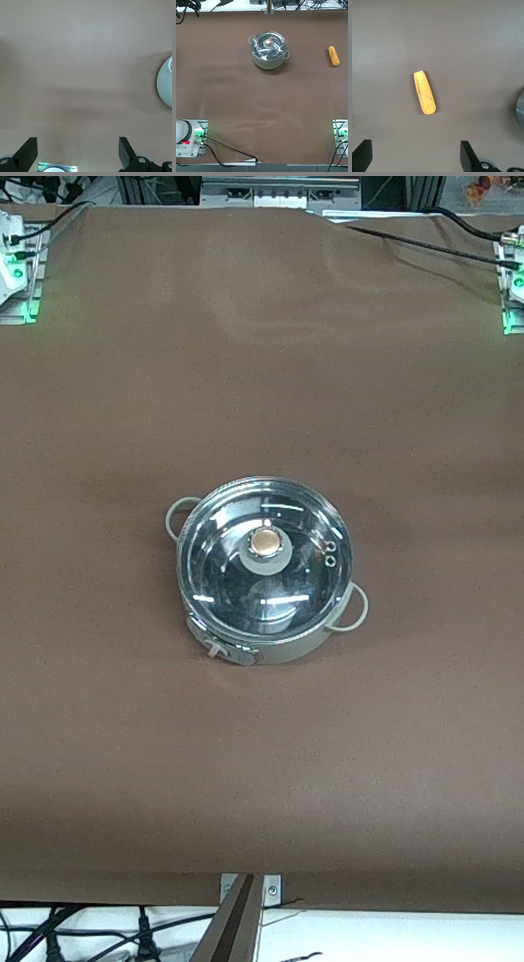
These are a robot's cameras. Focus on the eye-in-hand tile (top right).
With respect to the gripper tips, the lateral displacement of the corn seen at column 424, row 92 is 0.5 centimeters to the right.
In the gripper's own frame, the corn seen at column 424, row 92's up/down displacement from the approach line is 0.9 centimeters up.
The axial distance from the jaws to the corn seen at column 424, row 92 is 35.0 centimeters.
